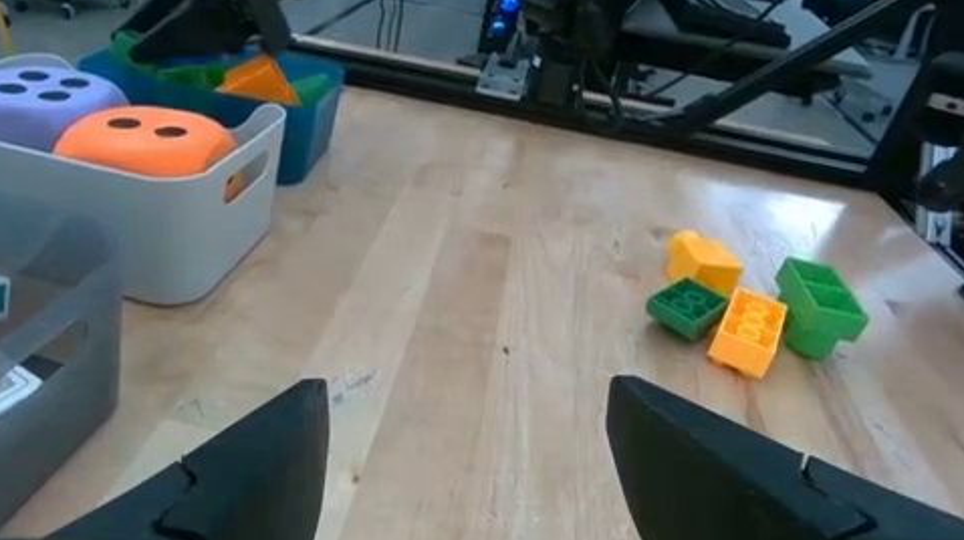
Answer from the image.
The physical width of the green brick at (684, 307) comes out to 0.037 m.
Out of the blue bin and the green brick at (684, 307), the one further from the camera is the blue bin.
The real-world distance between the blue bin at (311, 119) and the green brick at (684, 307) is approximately 0.294 m.
